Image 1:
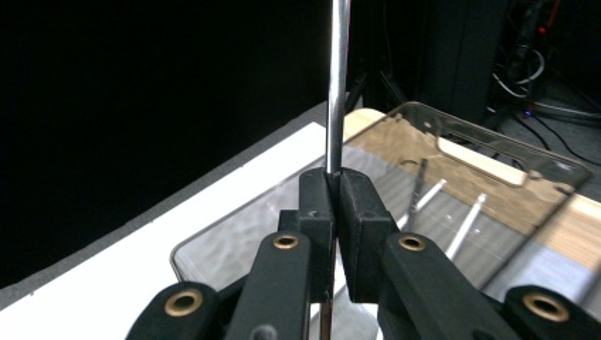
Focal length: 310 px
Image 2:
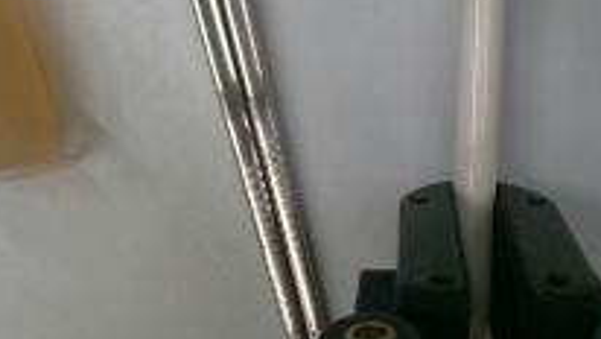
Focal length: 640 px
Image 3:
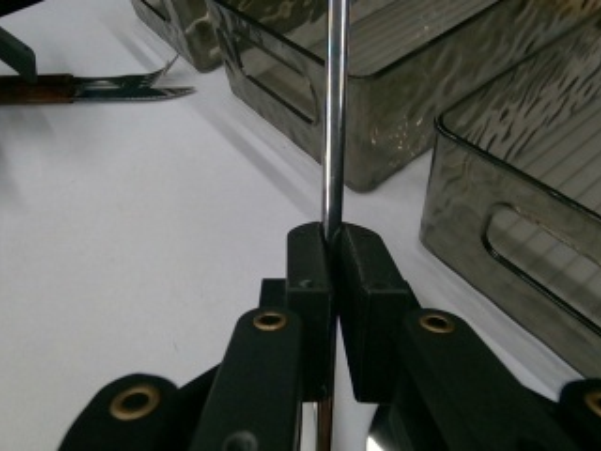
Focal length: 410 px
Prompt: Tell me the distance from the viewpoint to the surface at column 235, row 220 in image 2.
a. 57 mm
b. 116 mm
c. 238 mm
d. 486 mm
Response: b

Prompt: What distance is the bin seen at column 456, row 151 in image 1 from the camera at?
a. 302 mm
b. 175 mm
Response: a

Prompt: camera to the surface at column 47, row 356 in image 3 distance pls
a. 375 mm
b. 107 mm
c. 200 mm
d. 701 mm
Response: c

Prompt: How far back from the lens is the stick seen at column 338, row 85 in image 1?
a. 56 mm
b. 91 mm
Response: b

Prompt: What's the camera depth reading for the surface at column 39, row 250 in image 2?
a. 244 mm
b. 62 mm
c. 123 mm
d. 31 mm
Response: c

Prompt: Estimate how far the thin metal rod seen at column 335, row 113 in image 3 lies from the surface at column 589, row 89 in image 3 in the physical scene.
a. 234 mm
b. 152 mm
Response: a

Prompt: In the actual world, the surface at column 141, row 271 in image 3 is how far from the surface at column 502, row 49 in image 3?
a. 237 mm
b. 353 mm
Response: a

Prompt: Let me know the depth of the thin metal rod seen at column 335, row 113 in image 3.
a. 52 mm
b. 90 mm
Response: b

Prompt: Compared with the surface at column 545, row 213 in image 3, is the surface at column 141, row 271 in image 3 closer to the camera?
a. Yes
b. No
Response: b

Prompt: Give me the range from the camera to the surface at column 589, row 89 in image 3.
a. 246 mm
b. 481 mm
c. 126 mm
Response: a

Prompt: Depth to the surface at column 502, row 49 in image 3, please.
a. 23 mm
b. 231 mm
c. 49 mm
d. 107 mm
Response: b

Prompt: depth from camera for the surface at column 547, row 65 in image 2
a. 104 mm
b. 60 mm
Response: a

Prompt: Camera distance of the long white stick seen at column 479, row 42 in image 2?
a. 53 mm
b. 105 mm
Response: b

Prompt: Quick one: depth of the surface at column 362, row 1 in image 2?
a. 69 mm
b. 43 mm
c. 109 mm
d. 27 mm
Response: c

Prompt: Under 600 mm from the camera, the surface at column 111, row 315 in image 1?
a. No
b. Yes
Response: b

